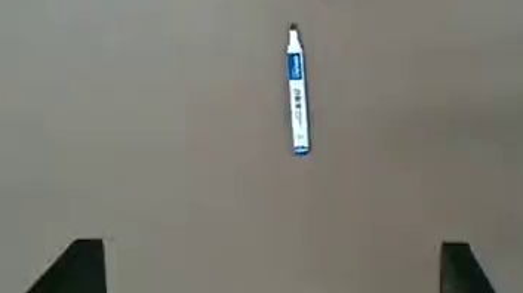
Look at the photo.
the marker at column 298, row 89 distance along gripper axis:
44.3 cm.
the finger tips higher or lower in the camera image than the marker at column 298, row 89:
Lower.
